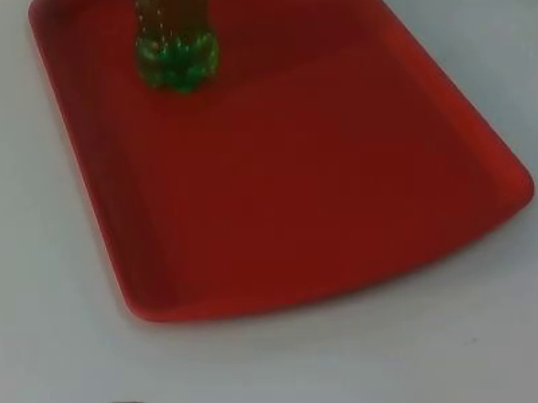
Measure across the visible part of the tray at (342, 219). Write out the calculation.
Real size: about 25.8 cm
Opposite edges: (80, 172), (428, 54)
Apparent size = sqrt((428 - 80)^2 + (172 - 54)^2) = 367 px
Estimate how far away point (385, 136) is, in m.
0.549
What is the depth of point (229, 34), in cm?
63.5
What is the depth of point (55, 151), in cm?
57.5
